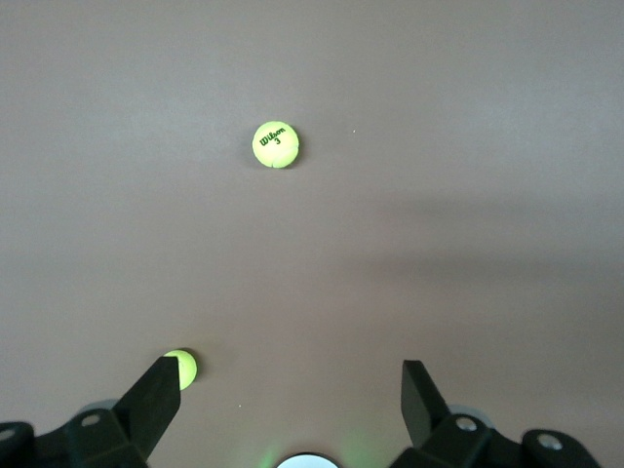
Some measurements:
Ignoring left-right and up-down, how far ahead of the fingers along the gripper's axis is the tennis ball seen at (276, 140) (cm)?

The forward distance from the fingertips along the gripper's axis to the tennis ball seen at (276, 140) is 39.2 centimeters.

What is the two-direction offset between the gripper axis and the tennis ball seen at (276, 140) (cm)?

In the end effector's frame, pointing the fingers straight at the tennis ball seen at (276, 140) calls for a shift of 4.6 centimeters to the left and 16.8 centimeters up.

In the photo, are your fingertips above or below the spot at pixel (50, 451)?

The fingertips appear above the spot at pixel (50, 451) in the photo.

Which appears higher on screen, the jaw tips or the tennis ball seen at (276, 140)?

In the picture, the tennis ball seen at (276, 140) appears higher than the jaw tips.

